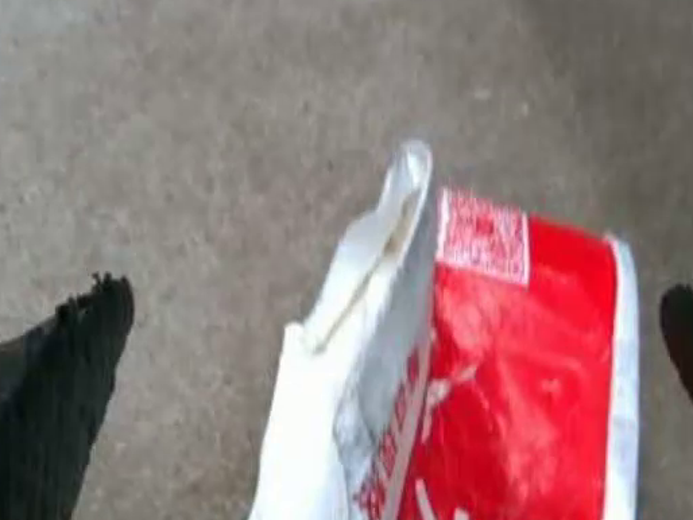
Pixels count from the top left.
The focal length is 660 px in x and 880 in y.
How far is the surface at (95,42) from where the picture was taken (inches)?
12.7 in.

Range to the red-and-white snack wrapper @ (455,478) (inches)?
7.0 in.

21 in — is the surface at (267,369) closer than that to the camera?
Yes.

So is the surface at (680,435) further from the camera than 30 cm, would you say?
No.

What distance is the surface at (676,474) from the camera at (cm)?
20.2 cm.

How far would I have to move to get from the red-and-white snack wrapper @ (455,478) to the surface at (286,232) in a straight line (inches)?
4.3 in.

